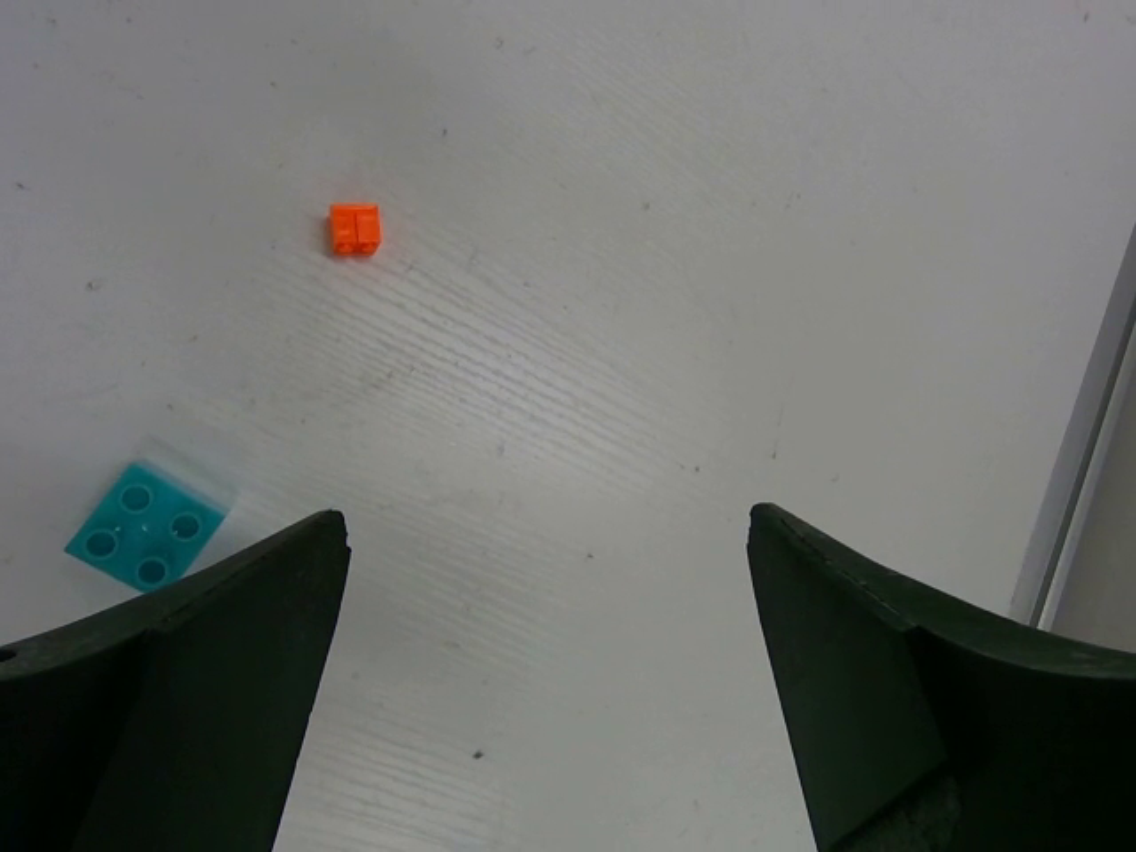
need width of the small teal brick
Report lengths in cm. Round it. 3
